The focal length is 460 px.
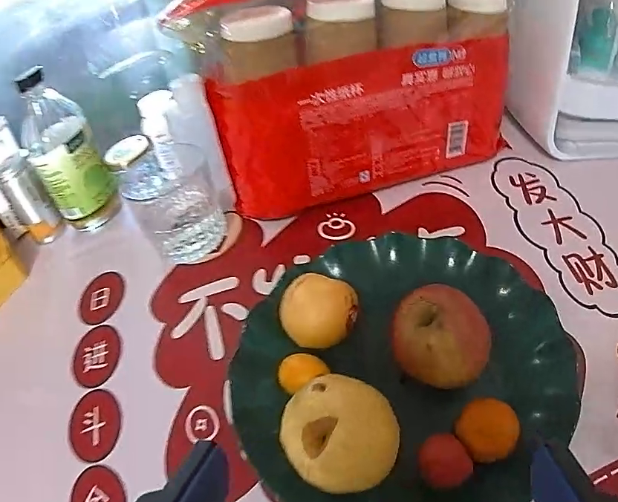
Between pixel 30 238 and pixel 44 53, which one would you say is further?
pixel 30 238

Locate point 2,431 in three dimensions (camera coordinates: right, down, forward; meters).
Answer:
(-0.290, 0.147, 0.327)

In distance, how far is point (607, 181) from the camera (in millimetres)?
424

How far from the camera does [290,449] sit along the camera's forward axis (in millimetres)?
243

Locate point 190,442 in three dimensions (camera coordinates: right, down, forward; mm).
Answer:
(-88, 133, 298)

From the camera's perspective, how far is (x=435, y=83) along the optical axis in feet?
1.216

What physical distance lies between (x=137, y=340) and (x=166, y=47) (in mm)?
331

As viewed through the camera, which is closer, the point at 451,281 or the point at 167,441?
the point at 167,441

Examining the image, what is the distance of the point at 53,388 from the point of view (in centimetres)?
35.0

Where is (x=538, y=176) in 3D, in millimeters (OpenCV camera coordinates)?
(239, -87, 440)

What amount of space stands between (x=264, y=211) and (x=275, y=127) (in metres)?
0.093

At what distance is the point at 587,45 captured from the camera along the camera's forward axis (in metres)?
0.359

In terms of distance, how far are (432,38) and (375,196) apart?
0.540ft

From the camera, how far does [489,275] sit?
1.088ft

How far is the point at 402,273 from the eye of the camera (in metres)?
0.354

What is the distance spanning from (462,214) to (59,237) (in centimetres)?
45.5

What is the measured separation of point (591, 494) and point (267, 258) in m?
0.354

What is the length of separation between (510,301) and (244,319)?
0.210 m

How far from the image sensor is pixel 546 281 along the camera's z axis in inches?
13.61

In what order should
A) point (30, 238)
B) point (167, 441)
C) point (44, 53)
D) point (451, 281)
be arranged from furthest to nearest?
point (30, 238) → point (44, 53) → point (451, 281) → point (167, 441)

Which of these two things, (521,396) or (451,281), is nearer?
(521,396)

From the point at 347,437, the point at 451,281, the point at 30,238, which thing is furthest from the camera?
the point at 30,238

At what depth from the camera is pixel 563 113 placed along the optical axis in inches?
15.85
